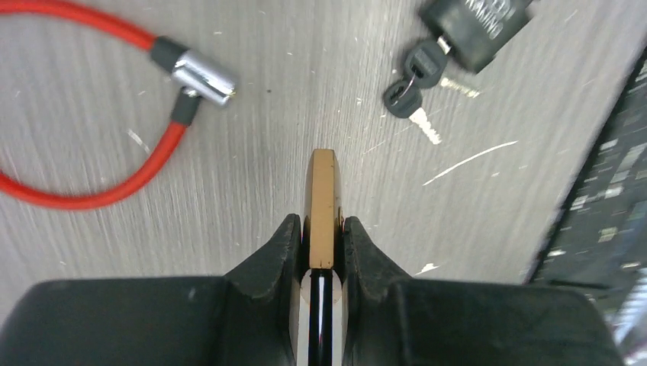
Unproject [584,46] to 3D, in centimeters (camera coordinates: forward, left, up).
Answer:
(23.0, -18.4, 9.8)

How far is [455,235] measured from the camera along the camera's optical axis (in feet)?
1.020

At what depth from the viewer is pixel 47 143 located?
0.902ft

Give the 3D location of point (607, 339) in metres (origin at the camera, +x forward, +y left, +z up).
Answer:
(0.031, -0.027, -0.015)

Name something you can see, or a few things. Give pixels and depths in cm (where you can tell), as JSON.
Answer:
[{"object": "brass padlock", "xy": [320, 194], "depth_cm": 12.6}, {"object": "red cable lock", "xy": [78, 202]}]

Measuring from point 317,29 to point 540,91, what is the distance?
172mm

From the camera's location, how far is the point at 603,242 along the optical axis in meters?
0.308

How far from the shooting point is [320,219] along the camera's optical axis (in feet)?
0.391

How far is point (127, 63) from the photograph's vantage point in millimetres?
242

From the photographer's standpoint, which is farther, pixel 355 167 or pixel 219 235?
pixel 219 235

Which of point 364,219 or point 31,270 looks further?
point 31,270

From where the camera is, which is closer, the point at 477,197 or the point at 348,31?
the point at 348,31

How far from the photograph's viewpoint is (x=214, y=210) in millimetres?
303

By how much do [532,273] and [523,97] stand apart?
187mm

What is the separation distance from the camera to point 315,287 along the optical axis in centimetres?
10.9

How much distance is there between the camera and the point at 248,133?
266 mm

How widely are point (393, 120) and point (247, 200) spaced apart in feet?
0.472

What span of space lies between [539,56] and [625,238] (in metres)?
0.203
